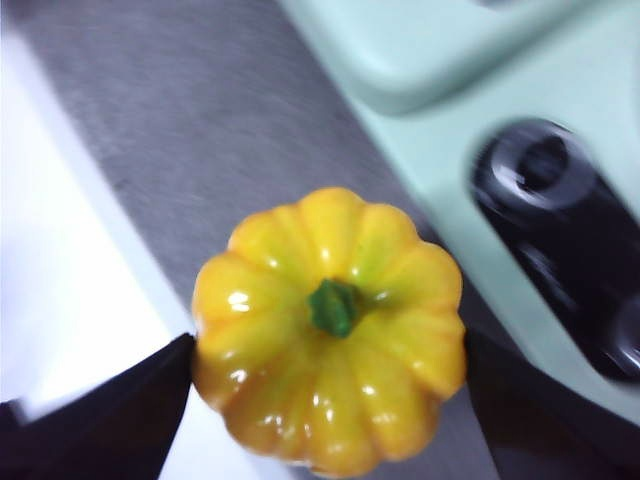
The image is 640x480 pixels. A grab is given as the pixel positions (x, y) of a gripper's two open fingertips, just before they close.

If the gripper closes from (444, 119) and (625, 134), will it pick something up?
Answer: No

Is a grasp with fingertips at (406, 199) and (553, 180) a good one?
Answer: No

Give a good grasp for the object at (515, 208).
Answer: [[454, 175], [605, 161]]

